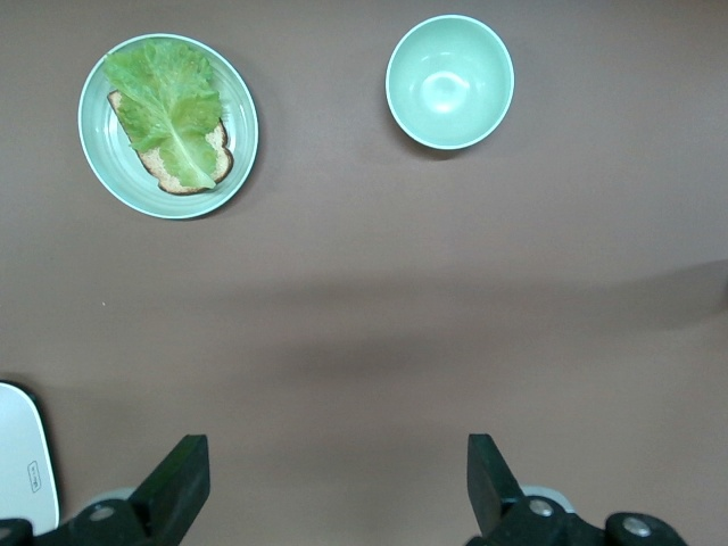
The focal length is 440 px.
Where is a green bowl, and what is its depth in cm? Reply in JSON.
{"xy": [451, 79], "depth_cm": 50.0}
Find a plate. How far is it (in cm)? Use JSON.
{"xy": [115, 164], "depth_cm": 50.4}
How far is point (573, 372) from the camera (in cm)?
57.6
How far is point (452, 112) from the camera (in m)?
0.507
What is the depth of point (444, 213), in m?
0.538
